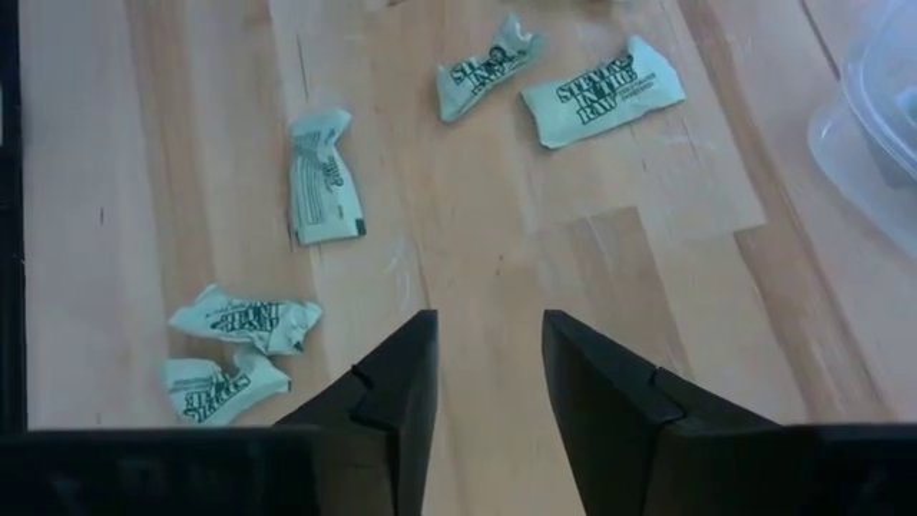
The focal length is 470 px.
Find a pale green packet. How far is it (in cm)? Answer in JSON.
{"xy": [581, 106], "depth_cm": 18.7}
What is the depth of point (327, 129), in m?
0.20
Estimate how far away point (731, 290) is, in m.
0.17
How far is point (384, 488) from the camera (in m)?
0.06
